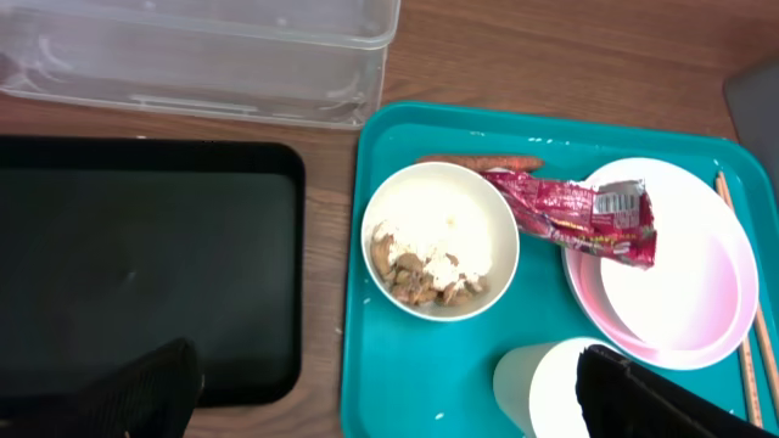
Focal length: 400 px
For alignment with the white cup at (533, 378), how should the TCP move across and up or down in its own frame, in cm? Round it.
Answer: The in-plane displacement from the gripper axis to the white cup at (533, 378) amounts to 9 cm to the right and 12 cm down.
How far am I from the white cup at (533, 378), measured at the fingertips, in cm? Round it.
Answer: The gap is 18 cm.
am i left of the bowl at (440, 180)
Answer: yes
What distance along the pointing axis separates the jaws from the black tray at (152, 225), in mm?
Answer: I'd say 206 mm.
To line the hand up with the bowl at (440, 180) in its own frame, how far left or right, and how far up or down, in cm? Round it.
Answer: Aligning the claw with the bowl at (440, 180) in the gripper's frame takes 4 cm to the right and 4 cm down.
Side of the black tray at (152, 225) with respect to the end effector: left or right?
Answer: It's left for the black tray at (152, 225).
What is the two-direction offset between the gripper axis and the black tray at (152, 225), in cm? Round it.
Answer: You'd move 19 cm to the left and 7 cm down.
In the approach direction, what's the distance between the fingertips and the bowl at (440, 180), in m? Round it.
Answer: Something like 0.23 m.
